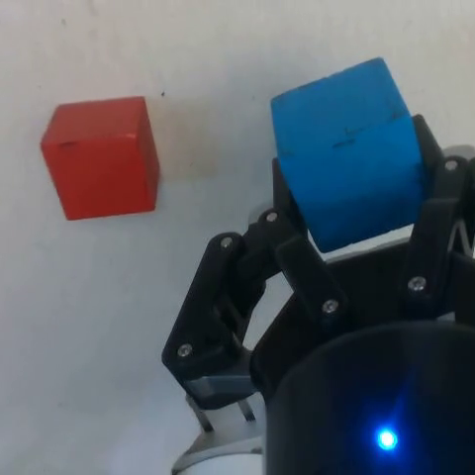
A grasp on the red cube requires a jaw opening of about 6.4cm.
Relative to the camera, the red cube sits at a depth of 31.5cm.
